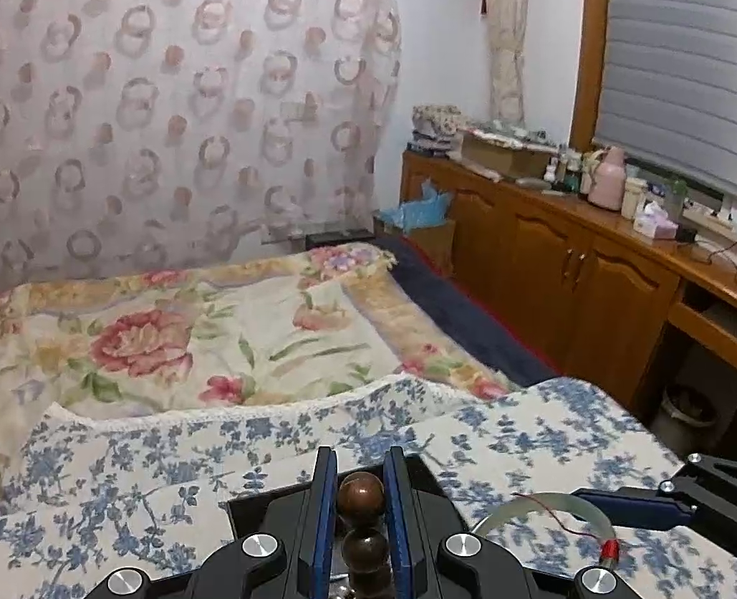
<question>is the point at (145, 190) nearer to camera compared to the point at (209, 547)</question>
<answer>nope</answer>
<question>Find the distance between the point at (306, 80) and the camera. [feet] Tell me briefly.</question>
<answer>6.0 ft from the camera.</answer>
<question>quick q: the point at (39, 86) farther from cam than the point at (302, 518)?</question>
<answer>yep</answer>
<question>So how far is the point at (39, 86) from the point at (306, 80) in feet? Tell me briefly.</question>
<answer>About 3.9 ft, straight-line.</answer>
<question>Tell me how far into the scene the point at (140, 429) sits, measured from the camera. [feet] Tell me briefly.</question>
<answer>2.2 ft from the camera.</answer>
